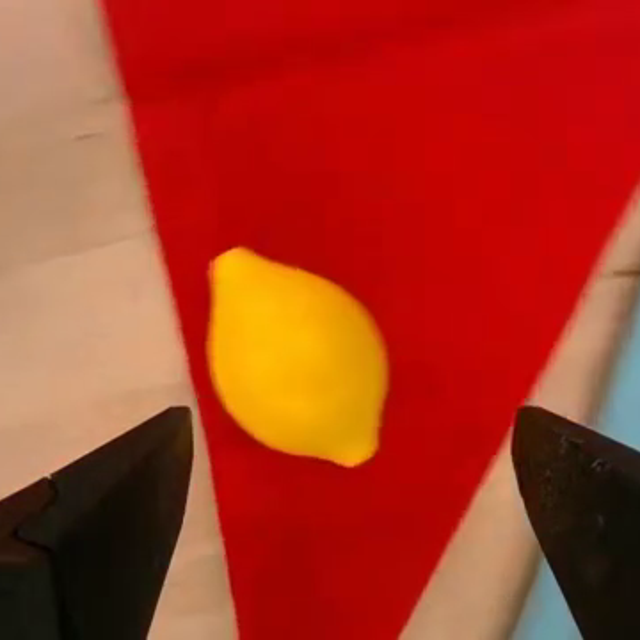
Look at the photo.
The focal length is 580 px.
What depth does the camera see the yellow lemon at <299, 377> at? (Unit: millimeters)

~135 millimeters

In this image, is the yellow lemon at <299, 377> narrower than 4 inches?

yes

